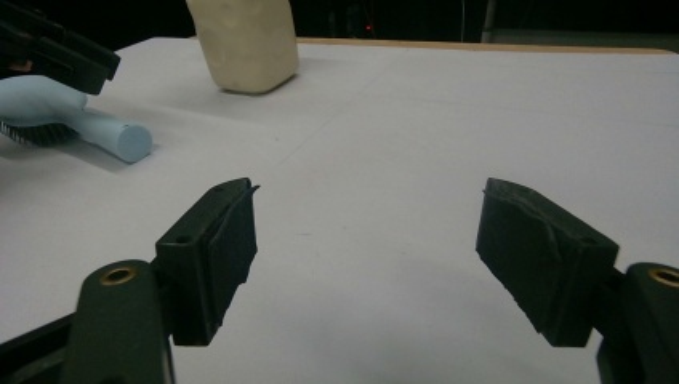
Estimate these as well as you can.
> When you look at this picture and think about how far things are from the camera, which would you say is nearer, the spot at column 660, row 98 or the brush showed dark bristles @ column 31, row 133?
The spot at column 660, row 98.
> Can you tell me whether the spot at column 140, row 271 or the spot at column 196, row 87 is closer to the camera?
The spot at column 140, row 271.
> From where the camera stands, is the spot at column 474, row 16 or the spot at column 495, row 340 closer?
The spot at column 495, row 340.
> the depth at the spot at column 305, row 317?
15.3 centimetres.
> How far away does the spot at column 103, row 53 sit from the point where this was shot?
28.4 centimetres.
> How far apart are the spot at column 495, row 340 and the brush showed dark bristles @ column 31, row 133 in real space, point to point?
40.6 centimetres.
> How distant is the spot at column 103, row 53 from the spot at column 196, row 87?
12.9 centimetres.
